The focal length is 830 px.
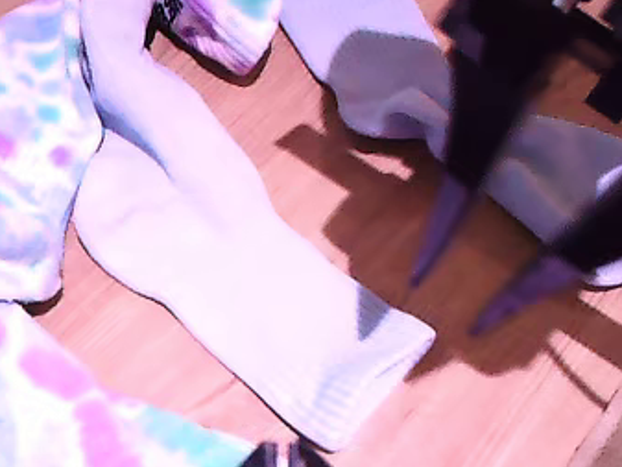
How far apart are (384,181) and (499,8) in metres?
0.167

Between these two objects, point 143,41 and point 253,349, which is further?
point 143,41

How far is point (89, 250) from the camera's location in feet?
1.113

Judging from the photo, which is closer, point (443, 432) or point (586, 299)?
point (443, 432)

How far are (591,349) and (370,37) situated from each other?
186 millimetres

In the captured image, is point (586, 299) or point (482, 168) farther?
point (586, 299)

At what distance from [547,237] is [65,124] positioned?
21.8 cm

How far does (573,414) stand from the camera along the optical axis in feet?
1.064

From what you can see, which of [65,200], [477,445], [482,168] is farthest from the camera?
[65,200]

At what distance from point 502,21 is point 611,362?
0.174 m

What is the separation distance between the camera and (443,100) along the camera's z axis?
38.2 centimetres

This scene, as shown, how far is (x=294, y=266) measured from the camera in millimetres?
349

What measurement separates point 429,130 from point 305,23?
0.335ft

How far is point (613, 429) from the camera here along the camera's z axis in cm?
114.6

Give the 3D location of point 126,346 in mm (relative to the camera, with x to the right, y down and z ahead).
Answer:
(-72, 44, 320)

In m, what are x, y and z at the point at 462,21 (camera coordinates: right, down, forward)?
(0.039, -0.054, 0.223)

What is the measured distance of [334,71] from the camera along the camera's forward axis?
16.31 inches

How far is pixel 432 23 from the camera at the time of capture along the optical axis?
44.8cm

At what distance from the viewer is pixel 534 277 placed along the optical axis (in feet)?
0.842

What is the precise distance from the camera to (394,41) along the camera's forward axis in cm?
42.4

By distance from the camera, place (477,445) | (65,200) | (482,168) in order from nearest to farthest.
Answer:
(482,168) → (477,445) → (65,200)

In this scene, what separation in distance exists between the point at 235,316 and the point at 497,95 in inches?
5.76

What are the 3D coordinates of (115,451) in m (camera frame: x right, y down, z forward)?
(-0.067, 0.074, 0.277)
